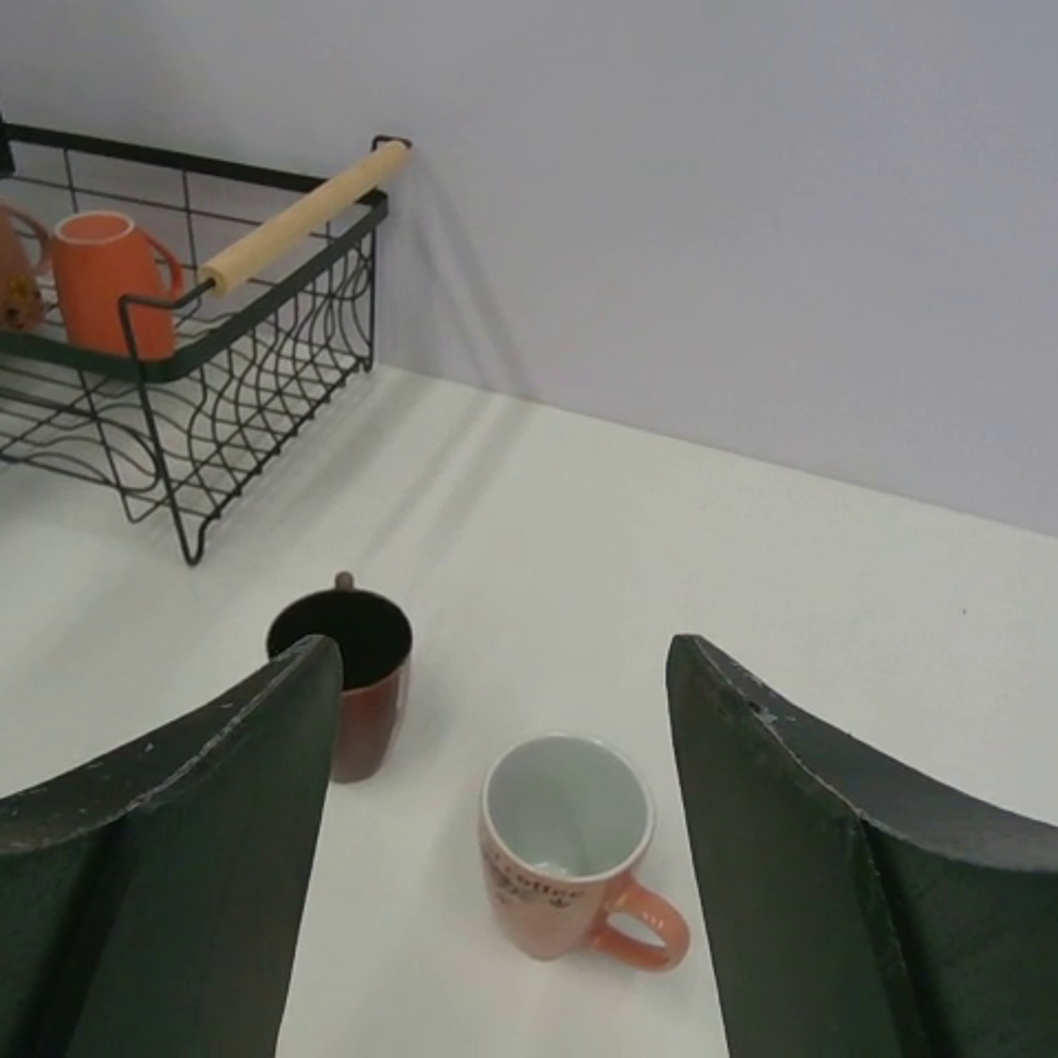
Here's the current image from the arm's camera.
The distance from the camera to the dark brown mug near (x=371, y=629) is 43 centimeters.
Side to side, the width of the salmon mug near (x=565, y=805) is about 7 centimeters.
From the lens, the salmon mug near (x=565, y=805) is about 38 centimeters away.
